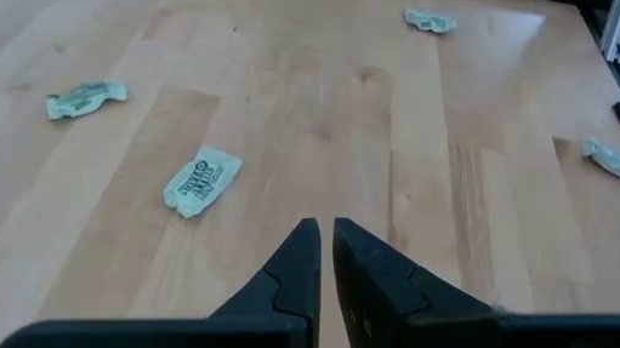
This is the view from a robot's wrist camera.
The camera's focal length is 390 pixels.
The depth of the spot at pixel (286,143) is 294 mm.
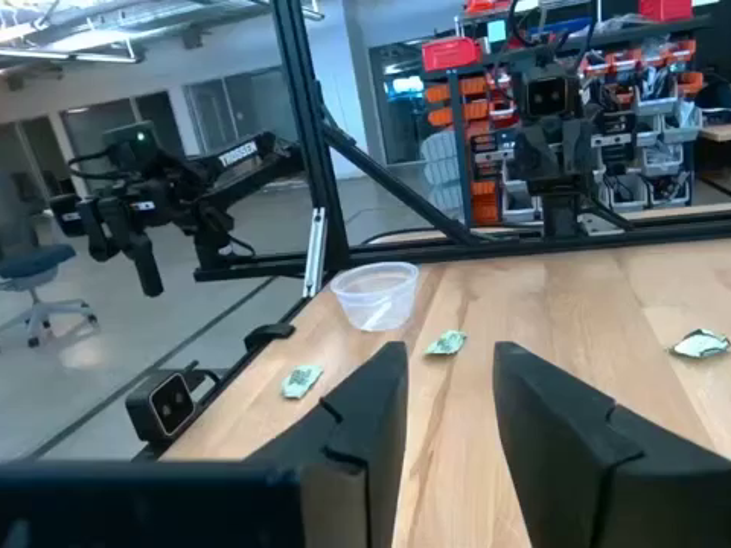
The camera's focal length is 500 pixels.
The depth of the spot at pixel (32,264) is 3454 mm.
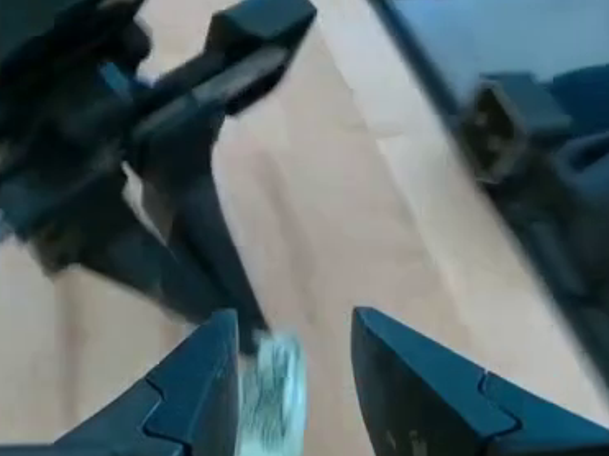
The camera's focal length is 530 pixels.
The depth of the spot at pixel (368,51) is 368 mm.
